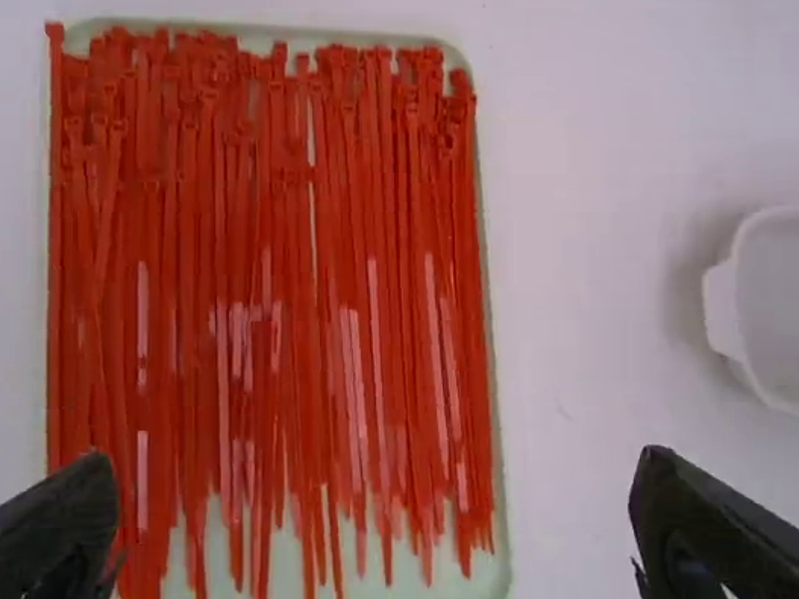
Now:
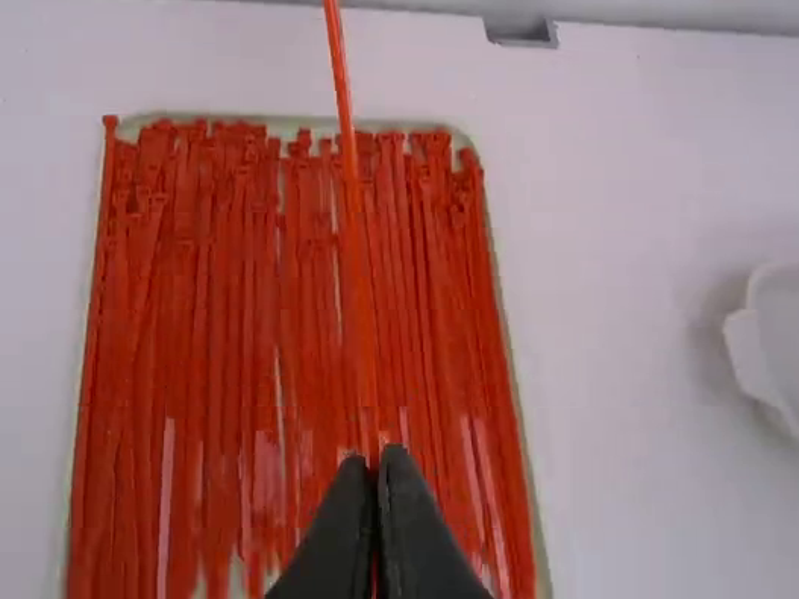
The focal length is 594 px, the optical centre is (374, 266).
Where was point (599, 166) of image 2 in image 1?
[602, 89]
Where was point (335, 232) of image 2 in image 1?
[312, 165]
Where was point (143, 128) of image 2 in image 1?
[94, 39]
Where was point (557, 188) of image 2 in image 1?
[553, 115]
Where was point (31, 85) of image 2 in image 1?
out of view
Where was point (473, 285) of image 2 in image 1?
[456, 226]
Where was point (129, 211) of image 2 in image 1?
[85, 142]
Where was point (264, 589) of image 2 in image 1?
[240, 522]
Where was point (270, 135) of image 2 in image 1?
[241, 50]
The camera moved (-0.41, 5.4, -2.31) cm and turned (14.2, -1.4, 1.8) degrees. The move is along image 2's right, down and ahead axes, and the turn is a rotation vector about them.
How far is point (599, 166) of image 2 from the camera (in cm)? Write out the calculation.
Match in image 1: (602, 89)
Lens distortion: small
With the camera's turn undone = (602, 89) rotated by (-14.2, 1.4, -1.8) degrees = (606, 233)
Parallax in y = 233 - 166 = 67 px
Pixels from centre = 233 - 266 = -33 px
Depth = (focal length * move down - pixels from centre * move ahead) / parallax = (594 * 5.4 - (-33) * (-2.31)) / 67 = (3207.6 - 76.23) / 67 = 3131.37 / 67 = 46.7 cm
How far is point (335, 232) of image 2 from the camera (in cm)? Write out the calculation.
Match in image 1: (312, 165)
Lens distortion: small
With the camera's turn undone = (312, 165) rotated by (-14.2, 1.4, -1.8) degrees = (326, 315)
Parallax in y = 315 - 232 = 83 px
Pixels from centre = 315 - 266 = 49 px
Depth = (focal length * move down - pixels from centre * move ahead) / parallax = (594 * 5.4 - 49 * (-2.31)) / 83 = (3207.6 - (-113.19)) / 83 = 3320.79 / 83 = 40.0 cm
